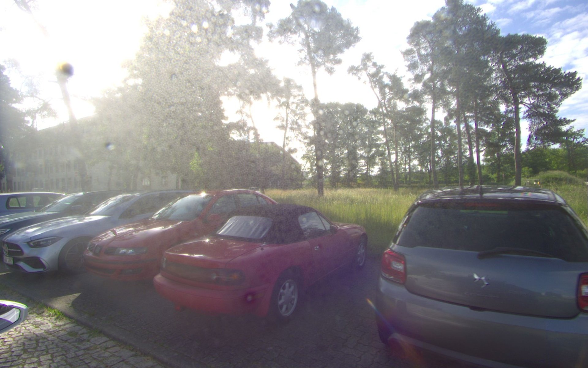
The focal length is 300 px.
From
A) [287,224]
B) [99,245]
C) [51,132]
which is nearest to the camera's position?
[287,224]

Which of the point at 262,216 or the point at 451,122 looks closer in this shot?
the point at 262,216

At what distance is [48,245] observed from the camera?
5.31 meters

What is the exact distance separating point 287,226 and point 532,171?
88.1 meters

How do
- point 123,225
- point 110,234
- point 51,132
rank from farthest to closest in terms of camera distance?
point 51,132, point 123,225, point 110,234

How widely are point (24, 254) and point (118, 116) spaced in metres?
10.3

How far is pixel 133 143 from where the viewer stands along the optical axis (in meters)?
12.7

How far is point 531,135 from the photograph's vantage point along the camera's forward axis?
37429 mm

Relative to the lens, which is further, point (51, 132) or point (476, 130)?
point (476, 130)

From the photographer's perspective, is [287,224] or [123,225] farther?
[123,225]

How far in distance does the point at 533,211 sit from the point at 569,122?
4554 cm

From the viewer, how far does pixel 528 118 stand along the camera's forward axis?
38298 mm

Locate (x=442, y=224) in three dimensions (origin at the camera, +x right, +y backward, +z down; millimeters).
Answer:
(1206, -2446, 273)

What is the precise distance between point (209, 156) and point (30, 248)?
11.0m

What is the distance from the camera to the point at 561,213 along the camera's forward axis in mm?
2138

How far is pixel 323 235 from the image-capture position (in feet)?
14.7

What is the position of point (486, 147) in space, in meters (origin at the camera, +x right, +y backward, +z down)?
(29.24, -45.69, -6.20)

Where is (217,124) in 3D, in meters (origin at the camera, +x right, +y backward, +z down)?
(-3.94, -15.41, -3.18)

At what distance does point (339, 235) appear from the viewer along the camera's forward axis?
14.7 ft

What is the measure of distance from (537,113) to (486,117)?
19.1 ft

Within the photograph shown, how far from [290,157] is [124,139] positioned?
45405mm

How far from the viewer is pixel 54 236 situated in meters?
5.35

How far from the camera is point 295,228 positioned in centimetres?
380
